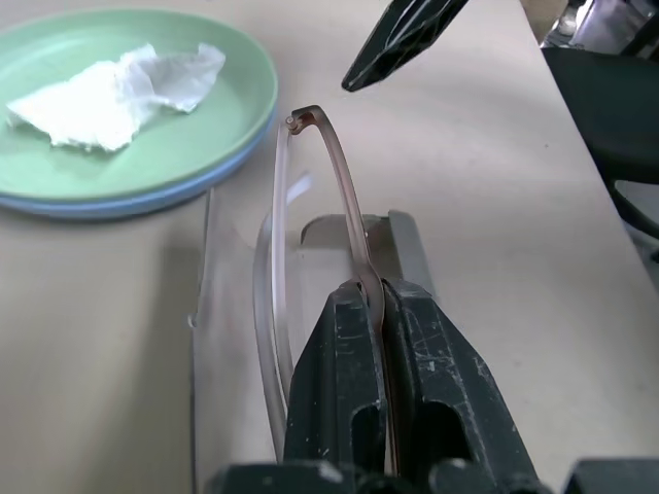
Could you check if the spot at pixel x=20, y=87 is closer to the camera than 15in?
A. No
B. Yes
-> B. Yes
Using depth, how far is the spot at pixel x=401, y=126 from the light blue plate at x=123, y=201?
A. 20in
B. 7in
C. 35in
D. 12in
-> B. 7in
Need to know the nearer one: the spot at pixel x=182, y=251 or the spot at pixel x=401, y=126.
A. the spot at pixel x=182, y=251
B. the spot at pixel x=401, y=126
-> A. the spot at pixel x=182, y=251
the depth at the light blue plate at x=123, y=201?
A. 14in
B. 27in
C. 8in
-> C. 8in
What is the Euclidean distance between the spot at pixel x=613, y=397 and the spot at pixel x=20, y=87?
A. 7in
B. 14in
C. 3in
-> B. 14in
